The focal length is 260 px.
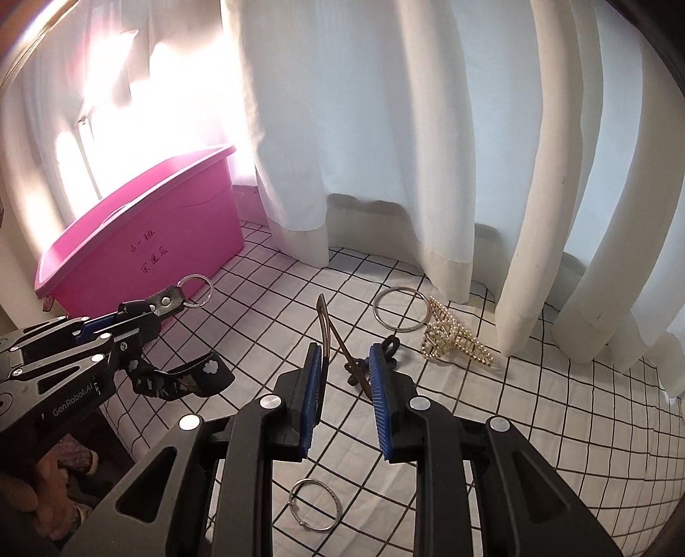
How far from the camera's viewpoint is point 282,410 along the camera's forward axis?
0.077 metres

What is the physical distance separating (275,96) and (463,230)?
0.249m

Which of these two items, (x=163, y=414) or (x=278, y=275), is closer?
(x=163, y=414)

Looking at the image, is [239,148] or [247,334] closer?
[247,334]

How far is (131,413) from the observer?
23.0 cm

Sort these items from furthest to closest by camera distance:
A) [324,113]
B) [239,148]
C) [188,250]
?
[239,148]
[188,250]
[324,113]

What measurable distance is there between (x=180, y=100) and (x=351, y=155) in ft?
1.094

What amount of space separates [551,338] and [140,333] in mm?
422

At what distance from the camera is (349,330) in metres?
0.308

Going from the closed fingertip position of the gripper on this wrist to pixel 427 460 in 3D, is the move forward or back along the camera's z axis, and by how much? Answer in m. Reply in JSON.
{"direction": "back", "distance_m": 0.076}

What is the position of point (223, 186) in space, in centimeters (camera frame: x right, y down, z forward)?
(-18.2, -16.2, 34.6)

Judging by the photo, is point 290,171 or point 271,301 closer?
point 290,171

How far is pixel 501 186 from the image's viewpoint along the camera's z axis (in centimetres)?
25.1

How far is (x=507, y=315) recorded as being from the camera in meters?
0.235

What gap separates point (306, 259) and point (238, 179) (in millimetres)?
239

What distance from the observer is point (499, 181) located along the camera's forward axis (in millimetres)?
248

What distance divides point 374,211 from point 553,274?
0.826 ft

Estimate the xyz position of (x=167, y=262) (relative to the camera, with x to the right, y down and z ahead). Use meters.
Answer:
(-0.241, -0.041, 0.300)

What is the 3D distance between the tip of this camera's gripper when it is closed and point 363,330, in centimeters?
17.9

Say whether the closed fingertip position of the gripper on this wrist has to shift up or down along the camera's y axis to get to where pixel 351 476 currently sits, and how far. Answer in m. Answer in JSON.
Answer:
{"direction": "down", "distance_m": 0.126}

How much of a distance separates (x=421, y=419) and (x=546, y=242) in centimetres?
18.5

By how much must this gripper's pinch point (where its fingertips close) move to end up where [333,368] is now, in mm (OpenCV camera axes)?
(-11, 44, 145)

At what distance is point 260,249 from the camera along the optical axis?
0.440m

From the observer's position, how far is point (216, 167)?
0.316 m

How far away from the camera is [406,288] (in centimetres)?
34.6

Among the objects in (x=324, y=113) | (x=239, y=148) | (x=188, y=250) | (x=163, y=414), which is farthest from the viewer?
(x=239, y=148)

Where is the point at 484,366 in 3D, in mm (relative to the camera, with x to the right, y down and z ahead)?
(157, 82, 254)
